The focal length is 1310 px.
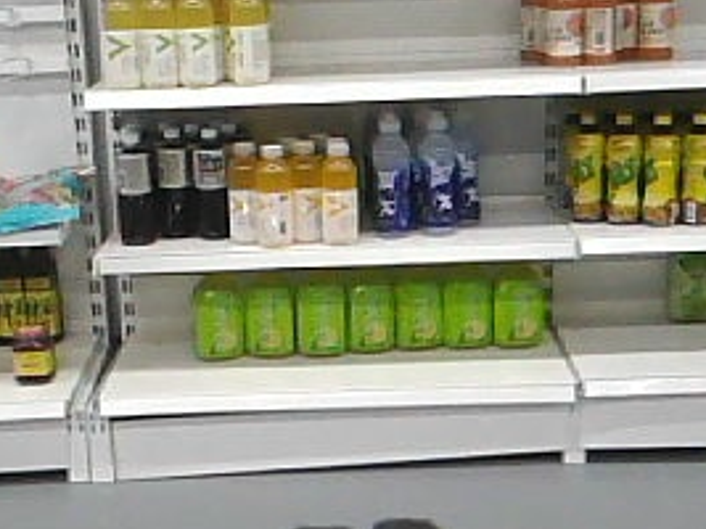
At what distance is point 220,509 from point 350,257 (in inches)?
20.00

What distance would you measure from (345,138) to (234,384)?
525mm

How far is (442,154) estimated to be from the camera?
7.947 feet

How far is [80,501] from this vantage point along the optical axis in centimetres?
237.5

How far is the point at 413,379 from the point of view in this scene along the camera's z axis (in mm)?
2450

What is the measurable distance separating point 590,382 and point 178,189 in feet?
2.790

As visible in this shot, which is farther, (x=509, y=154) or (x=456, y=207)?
(x=509, y=154)

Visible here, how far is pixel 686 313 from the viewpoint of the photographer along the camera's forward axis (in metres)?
2.654

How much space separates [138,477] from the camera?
2.441m

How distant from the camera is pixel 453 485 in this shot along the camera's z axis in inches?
93.85

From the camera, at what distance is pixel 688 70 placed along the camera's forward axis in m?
2.329

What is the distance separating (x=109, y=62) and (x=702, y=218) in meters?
1.115

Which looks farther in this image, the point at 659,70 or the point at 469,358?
the point at 469,358

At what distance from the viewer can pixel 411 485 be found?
7.838 ft

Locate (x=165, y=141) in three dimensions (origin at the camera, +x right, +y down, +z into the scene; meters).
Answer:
(-0.355, -0.231, 2.468)

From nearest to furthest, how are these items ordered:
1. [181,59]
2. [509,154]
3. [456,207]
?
1. [181,59]
2. [456,207]
3. [509,154]

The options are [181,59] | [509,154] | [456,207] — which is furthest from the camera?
[509,154]

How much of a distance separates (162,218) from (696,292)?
1075 millimetres

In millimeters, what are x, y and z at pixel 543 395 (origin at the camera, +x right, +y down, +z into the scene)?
(346, 240, 2387)

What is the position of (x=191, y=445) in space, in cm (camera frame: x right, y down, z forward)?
(-30.1, 33.7, 242.1)

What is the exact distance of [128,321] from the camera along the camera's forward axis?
2.724 metres

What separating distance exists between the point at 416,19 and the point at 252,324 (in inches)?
26.88
